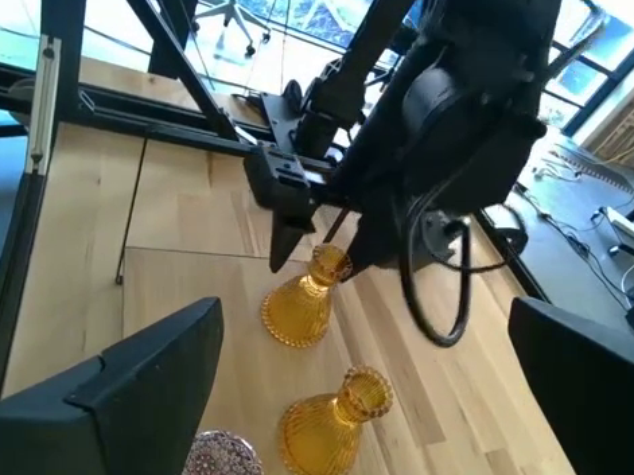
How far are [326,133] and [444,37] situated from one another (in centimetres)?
46.1

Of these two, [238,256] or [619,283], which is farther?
[619,283]

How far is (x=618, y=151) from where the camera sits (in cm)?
517.1

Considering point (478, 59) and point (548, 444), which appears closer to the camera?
point (478, 59)

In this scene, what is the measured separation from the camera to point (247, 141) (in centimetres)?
67.4

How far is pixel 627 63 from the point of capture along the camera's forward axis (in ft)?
15.524

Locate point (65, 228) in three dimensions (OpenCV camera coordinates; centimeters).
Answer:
(-25.9, -1.0, 45.8)

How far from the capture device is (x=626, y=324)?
2.678 meters

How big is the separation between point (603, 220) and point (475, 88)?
171.50 inches

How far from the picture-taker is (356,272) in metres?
0.398

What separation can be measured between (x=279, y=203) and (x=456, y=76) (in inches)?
5.19

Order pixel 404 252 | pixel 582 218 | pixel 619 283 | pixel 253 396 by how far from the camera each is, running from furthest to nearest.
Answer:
pixel 582 218 > pixel 619 283 > pixel 253 396 > pixel 404 252

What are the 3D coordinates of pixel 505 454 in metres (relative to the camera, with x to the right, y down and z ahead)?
(0.216, 0.248, 0.488)

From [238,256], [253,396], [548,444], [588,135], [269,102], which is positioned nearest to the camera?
[253,396]

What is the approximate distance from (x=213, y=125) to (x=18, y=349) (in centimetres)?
38.6

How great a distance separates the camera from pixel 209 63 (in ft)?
8.974

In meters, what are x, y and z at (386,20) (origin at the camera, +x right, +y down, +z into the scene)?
(0.087, -0.269, 0.536)

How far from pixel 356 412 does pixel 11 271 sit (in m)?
0.331

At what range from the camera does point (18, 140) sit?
1.642m

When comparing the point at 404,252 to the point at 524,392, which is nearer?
the point at 404,252

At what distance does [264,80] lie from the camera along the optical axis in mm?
2891

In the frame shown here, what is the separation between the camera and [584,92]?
494.8cm
